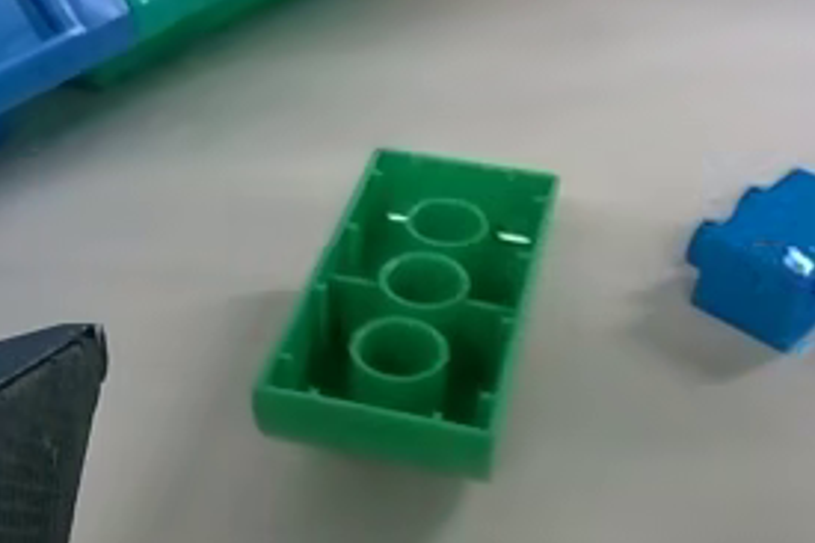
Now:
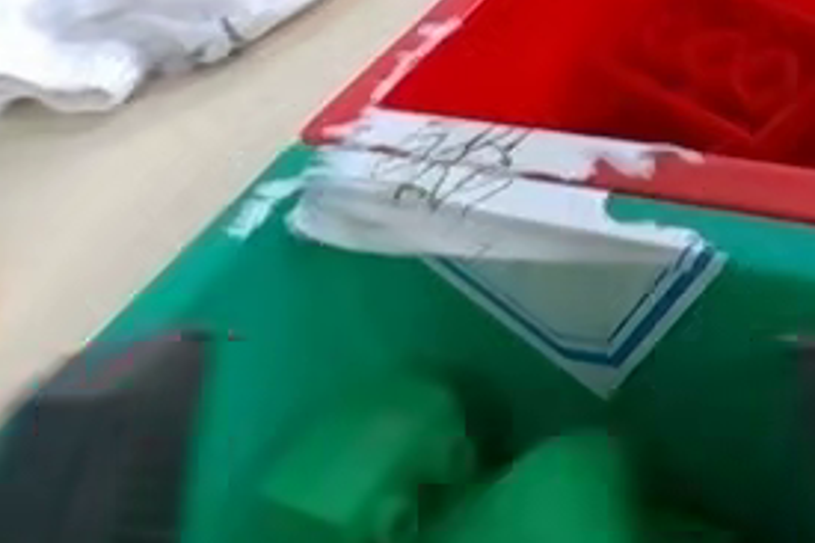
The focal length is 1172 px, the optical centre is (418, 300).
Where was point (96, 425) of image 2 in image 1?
on the gripper
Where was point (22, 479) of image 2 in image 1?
on the gripper
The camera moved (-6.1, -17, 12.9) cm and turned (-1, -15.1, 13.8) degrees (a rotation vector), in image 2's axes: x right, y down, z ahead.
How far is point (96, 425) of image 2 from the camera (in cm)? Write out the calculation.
In image 1: it moves with the camera, so can't triangulate
Estimated depth: about 7.5 cm
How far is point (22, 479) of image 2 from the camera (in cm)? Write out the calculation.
In image 1: it moves with the camera, so can't triangulate
Estimated depth: about 7.1 cm
